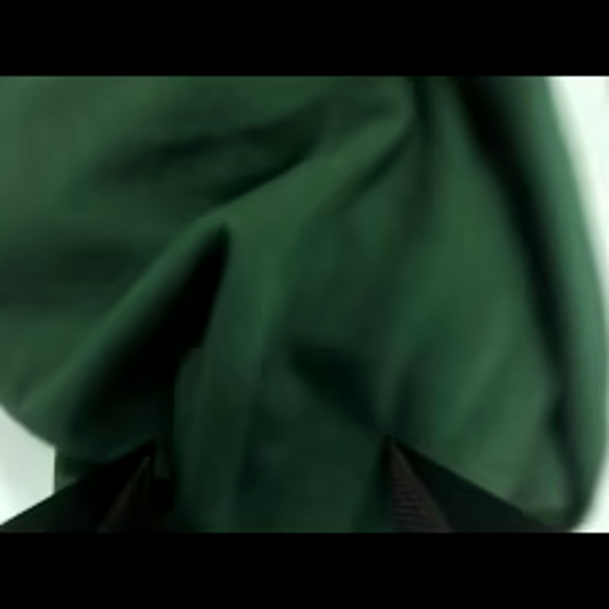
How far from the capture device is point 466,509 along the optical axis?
0.473 feet

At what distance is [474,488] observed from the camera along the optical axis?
0.157 meters

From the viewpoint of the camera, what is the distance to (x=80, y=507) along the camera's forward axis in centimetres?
14.3

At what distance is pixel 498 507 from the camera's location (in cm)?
14.4

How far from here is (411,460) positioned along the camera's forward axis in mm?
180

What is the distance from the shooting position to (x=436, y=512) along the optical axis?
6.04 inches

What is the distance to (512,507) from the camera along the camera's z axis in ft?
0.475
